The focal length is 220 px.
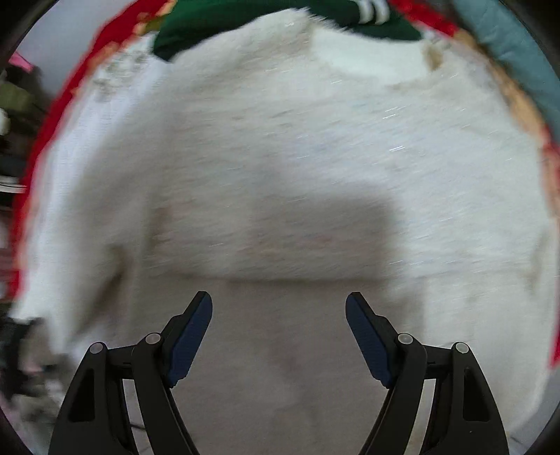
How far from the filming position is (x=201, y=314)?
0.10m

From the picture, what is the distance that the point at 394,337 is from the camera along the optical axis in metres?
0.07

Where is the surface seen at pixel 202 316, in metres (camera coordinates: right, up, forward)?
(-0.039, -0.040, 0.099)

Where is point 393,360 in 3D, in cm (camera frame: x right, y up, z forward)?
(4.2, -4.6, 6.2)

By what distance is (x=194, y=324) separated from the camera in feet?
0.29

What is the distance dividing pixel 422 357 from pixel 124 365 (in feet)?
0.37

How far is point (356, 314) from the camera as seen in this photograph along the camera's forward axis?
0.10 metres

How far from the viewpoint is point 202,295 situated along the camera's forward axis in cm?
10.7

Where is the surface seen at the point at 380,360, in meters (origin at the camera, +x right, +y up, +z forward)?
(0.040, -0.048, 0.067)

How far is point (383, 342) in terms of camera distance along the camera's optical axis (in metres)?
0.07

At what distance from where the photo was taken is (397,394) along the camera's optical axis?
0.04m

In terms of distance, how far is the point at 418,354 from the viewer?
5.8 centimetres

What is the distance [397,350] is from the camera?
0.216 ft
